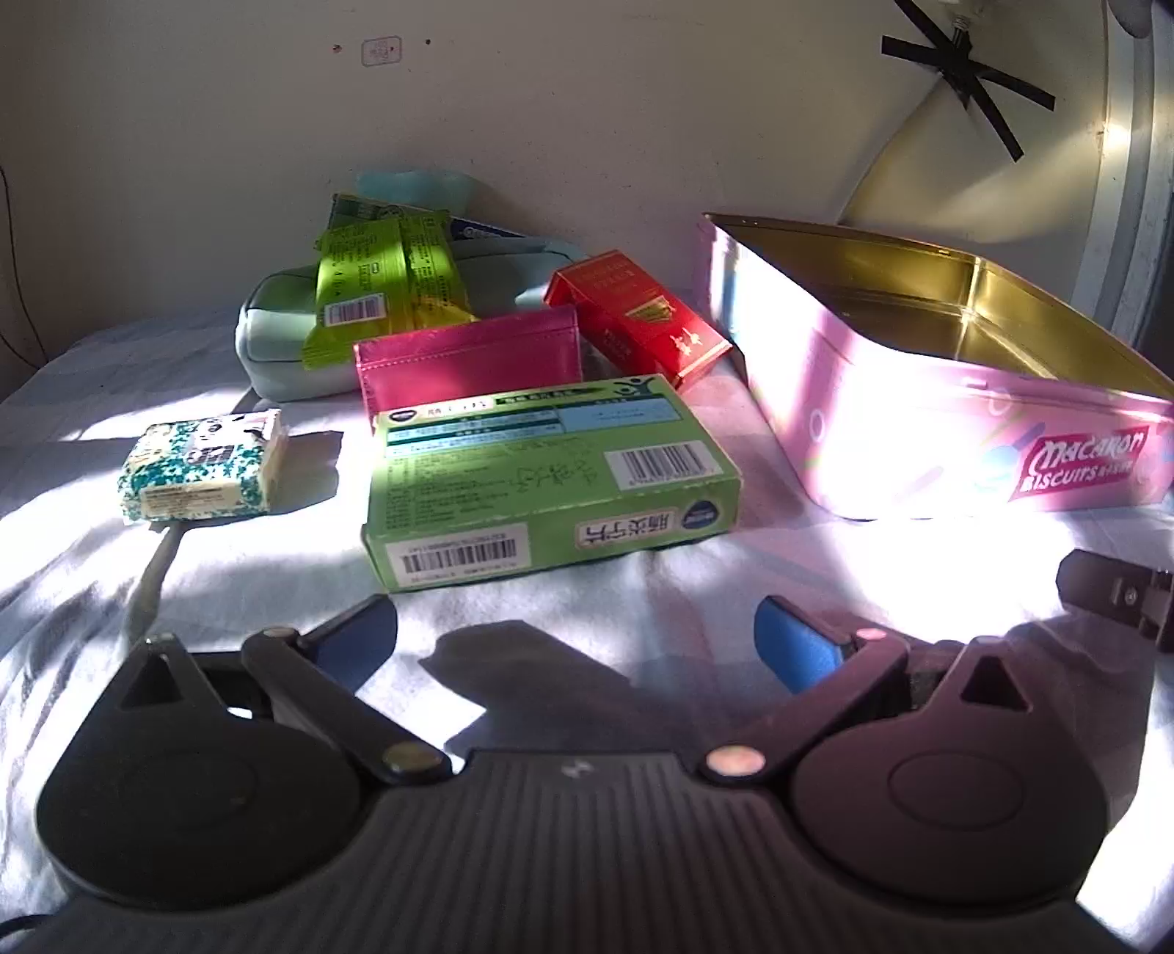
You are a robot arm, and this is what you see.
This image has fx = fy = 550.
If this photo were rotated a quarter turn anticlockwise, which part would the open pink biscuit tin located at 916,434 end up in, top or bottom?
top
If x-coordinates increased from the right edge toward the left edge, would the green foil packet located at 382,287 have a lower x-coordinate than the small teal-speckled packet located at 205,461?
yes
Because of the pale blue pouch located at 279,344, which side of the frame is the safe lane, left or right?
right
